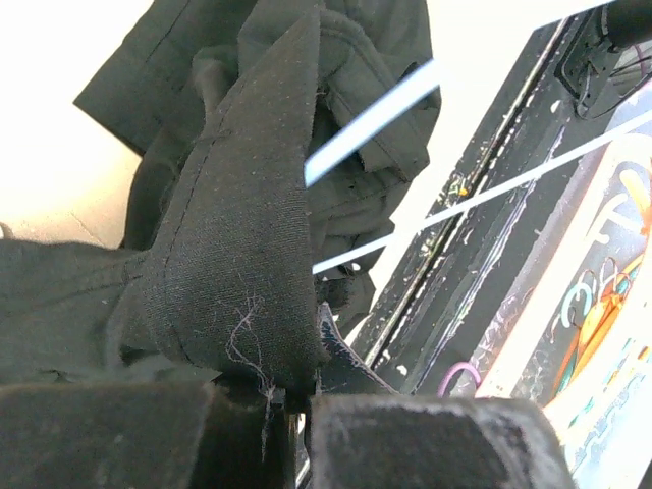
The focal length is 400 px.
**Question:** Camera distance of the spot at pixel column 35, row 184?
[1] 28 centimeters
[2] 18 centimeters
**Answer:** 1

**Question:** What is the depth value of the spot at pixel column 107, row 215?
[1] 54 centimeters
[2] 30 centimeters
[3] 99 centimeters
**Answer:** 2

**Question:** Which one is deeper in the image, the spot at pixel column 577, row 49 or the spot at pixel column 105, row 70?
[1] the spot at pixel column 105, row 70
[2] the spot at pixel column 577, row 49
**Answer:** 2

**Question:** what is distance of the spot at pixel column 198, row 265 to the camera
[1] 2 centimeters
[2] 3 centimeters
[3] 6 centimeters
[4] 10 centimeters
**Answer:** 4

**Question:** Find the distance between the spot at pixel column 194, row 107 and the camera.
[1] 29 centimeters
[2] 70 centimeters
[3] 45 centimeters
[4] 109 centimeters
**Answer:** 1

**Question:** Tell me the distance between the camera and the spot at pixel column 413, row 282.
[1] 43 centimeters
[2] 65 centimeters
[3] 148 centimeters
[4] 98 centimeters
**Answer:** 1

